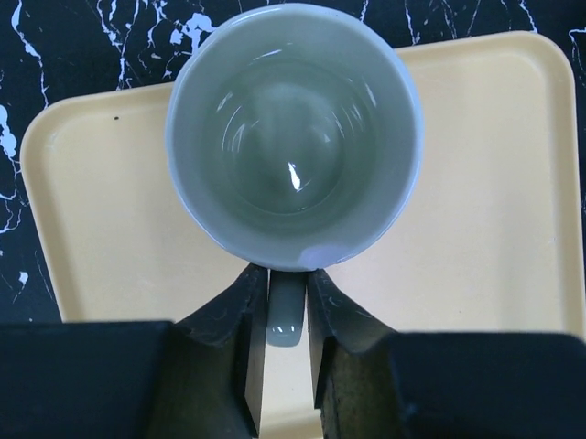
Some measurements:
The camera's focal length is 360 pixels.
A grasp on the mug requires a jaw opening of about 84 mm.
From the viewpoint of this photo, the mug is 146 mm away.
